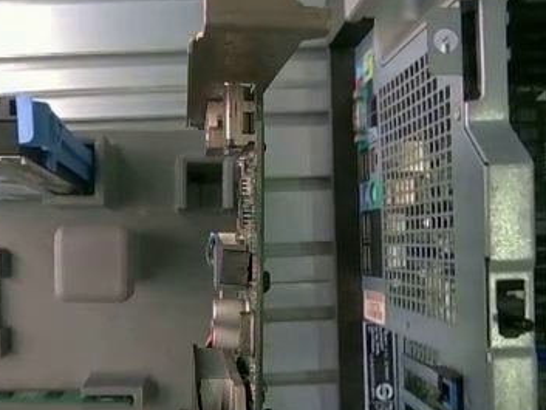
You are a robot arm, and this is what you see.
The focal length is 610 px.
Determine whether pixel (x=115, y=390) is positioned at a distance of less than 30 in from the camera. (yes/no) Yes
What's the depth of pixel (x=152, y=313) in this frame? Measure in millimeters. 360 mm
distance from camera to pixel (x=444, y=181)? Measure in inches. 9.9 in
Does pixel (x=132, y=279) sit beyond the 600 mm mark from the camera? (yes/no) No
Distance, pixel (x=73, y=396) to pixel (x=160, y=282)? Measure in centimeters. 8.4 cm
